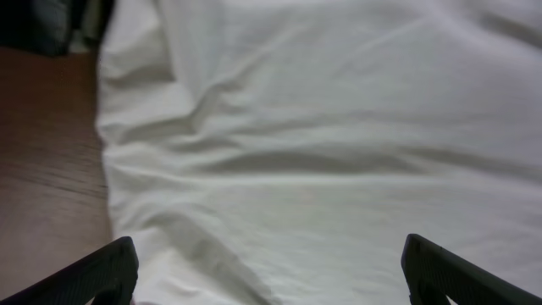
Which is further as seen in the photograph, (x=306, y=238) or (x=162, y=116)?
(x=306, y=238)

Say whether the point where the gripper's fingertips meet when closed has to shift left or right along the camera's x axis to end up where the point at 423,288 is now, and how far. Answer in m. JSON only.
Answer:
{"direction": "right", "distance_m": 0.047}

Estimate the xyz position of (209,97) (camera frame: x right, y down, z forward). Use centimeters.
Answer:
(-4.5, -3.9, 19.6)

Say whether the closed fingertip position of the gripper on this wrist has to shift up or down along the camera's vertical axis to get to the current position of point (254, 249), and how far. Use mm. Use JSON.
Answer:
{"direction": "down", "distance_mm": 54}

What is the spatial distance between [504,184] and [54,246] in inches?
15.63

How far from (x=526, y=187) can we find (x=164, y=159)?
0.969ft

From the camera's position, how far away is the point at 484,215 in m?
0.236

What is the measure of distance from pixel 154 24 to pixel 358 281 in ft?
0.909

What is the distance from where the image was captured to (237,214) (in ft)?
0.772

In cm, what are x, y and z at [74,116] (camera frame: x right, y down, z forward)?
(-14.7, -2.7, 20.3)

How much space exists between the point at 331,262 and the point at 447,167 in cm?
13.0

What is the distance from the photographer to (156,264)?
9.53 inches

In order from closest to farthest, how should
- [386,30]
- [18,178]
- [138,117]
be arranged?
1. [386,30]
2. [138,117]
3. [18,178]

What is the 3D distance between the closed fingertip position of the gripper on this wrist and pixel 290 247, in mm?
164

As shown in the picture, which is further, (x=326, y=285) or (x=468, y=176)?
(x=326, y=285)

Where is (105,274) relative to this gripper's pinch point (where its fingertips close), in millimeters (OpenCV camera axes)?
(-47, 1, -17)

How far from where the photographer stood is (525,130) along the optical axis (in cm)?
20.5

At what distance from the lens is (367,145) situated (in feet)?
0.683

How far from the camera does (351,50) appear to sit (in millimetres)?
183

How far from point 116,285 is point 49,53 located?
0.121 m

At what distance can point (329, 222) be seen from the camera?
23.9 cm

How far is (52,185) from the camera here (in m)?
0.226

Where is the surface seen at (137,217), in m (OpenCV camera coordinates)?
(-0.116, 0.055, 0.236)

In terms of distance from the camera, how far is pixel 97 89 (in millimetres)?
196

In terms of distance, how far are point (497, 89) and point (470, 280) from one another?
186mm

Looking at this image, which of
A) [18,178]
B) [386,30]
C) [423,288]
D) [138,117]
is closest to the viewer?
[423,288]
